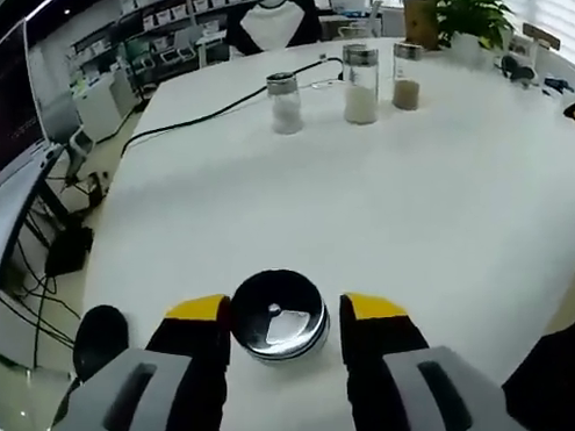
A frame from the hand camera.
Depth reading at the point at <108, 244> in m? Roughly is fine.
approx. 0.26 m

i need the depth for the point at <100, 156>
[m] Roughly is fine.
approx. 2.23 m

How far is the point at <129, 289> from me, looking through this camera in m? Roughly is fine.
approx. 0.21 m

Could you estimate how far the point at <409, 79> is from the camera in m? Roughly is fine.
approx. 0.34 m

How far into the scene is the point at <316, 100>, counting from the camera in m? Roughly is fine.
approx. 0.45 m

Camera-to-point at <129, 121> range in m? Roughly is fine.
approx. 2.82 m

